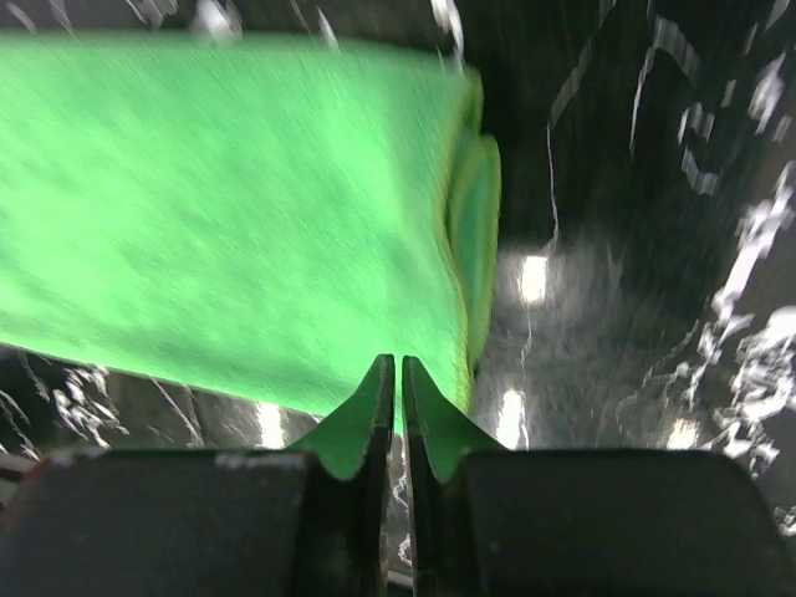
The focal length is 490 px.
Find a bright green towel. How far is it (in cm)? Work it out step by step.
Position in the image: (253, 217)
Edges: (247, 397), (250, 38)
Size in pixels = √((250 - 247)² + (397 - 38)²) = 359 px
Actual size ≈ 14.7 cm
Distance from the camera = focal length · actual size / size in pixels = 490 · 14.7 / 359 = 20.1 cm
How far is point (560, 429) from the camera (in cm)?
20.6
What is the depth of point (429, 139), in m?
0.149
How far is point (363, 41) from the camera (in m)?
0.150
